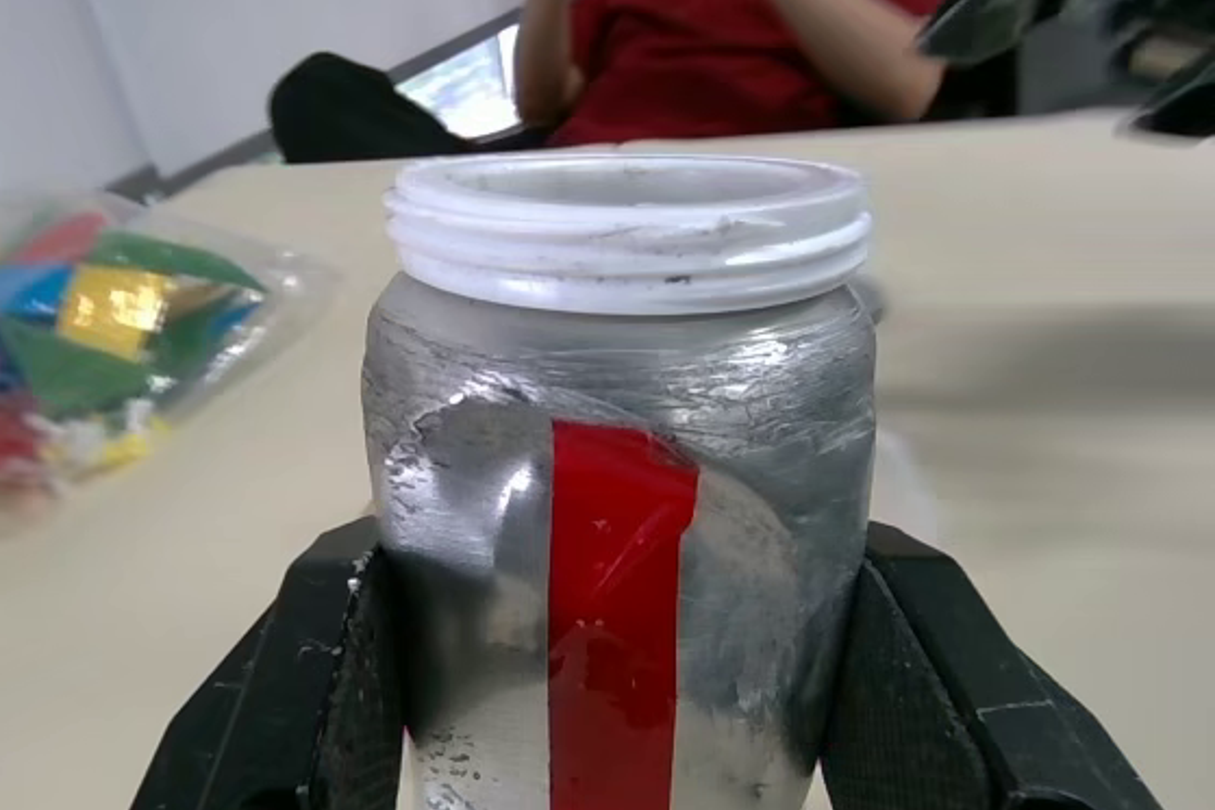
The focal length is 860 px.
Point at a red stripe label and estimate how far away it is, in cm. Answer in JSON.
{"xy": [622, 491], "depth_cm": 6.8}
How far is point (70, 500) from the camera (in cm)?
36.0
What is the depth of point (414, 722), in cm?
8.7
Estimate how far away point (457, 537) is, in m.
0.07
